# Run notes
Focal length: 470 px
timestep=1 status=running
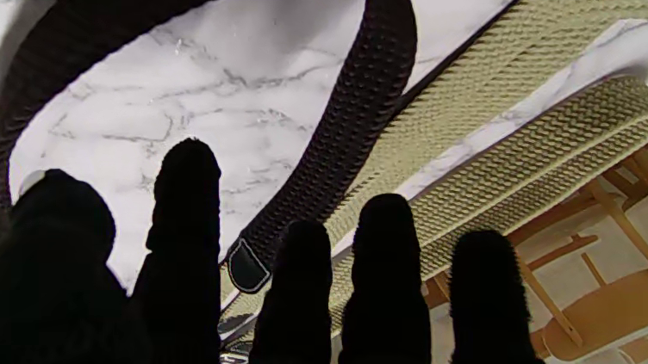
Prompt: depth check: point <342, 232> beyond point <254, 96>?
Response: yes

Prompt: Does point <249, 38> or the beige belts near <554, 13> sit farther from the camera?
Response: the beige belts near <554, 13>

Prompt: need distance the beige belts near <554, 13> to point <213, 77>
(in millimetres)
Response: around 155 mm

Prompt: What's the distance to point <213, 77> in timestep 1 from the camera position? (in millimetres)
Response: around 180 mm

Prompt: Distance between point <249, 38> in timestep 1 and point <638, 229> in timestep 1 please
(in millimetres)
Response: around 588 mm

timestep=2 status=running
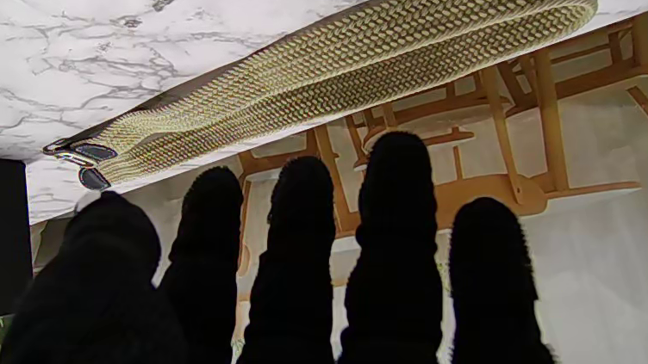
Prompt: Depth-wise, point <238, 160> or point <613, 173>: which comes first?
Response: point <613, 173>

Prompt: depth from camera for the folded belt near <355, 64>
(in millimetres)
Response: around 297 mm

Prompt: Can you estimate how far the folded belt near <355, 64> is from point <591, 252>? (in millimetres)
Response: around 404 mm

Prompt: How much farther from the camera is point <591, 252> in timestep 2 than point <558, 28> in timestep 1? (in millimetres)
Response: 319 mm

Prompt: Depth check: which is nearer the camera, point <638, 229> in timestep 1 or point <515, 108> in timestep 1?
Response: point <515, 108> in timestep 1

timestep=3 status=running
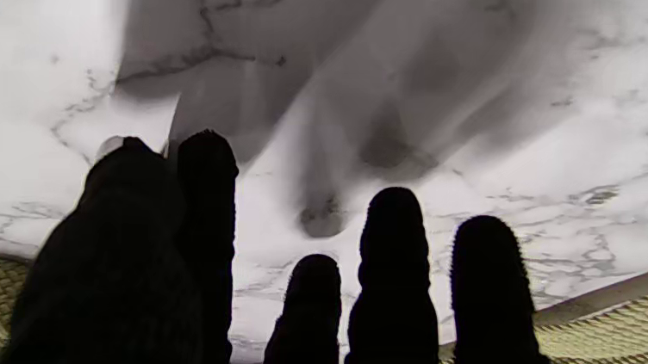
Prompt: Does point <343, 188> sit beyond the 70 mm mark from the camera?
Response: yes

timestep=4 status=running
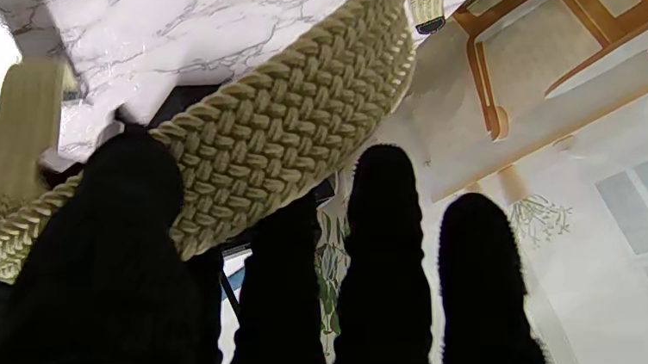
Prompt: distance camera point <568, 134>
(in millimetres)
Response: around 622 mm

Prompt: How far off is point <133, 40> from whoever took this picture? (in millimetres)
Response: around 346 mm

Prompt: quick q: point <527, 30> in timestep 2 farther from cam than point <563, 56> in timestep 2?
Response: no

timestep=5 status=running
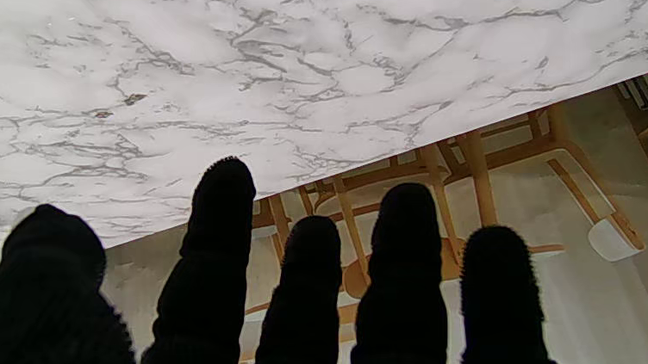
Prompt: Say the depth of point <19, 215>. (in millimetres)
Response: around 392 mm

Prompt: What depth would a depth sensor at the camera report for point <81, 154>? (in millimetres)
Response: around 306 mm

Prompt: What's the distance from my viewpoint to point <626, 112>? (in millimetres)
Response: around 637 mm

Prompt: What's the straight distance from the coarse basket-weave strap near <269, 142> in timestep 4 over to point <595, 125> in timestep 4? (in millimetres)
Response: around 591 mm

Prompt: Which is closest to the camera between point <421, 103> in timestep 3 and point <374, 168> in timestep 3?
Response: point <421, 103> in timestep 3

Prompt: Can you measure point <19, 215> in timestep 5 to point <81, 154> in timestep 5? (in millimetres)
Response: around 144 mm

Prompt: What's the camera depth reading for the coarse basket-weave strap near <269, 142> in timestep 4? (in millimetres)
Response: around 119 mm

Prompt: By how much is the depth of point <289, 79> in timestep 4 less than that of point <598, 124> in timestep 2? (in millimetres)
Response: 460 mm

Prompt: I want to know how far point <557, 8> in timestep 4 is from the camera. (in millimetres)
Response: around 617 mm

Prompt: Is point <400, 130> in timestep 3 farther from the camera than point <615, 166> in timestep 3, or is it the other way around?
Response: point <615, 166> in timestep 3

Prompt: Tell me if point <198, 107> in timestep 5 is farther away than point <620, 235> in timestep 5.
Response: no

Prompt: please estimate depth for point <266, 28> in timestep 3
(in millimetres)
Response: around 105 mm

